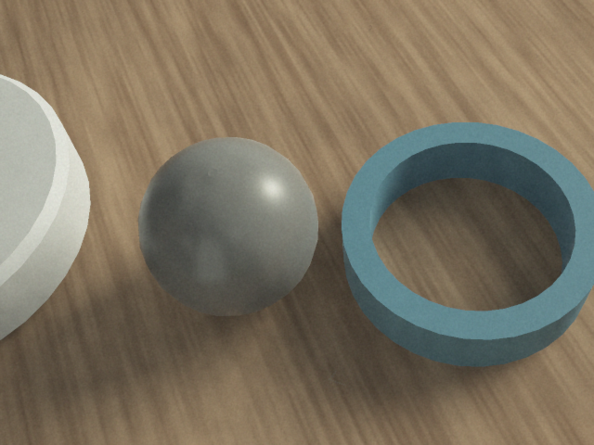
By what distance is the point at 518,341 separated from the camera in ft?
0.855

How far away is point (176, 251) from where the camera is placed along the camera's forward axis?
0.251 m

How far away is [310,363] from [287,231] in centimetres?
5.8

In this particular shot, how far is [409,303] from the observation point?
26.6cm

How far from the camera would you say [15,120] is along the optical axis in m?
0.318

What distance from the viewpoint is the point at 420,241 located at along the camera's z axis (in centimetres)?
30.8

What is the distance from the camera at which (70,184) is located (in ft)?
1.001

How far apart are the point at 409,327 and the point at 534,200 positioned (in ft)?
0.284

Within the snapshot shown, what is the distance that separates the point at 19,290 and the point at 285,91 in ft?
0.503

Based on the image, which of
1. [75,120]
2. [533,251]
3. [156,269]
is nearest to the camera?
[156,269]

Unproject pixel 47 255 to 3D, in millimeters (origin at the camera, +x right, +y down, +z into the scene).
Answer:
(-98, 13, 294)

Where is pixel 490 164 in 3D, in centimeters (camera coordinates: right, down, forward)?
(8.0, -2.4, 31.2)

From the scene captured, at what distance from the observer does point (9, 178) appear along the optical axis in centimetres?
30.0

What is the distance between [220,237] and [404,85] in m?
0.150

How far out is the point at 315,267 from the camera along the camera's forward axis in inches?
12.03

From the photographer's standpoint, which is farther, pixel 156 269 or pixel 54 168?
pixel 54 168

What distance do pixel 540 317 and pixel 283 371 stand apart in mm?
95

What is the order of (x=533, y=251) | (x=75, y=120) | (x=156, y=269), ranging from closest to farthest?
1. (x=156, y=269)
2. (x=533, y=251)
3. (x=75, y=120)

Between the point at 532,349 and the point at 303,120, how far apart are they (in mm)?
147

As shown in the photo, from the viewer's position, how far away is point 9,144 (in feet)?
1.018

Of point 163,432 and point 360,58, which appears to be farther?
point 360,58

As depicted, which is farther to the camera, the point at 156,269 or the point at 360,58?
the point at 360,58

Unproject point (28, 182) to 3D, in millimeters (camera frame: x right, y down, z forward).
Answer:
(-107, -16, 298)
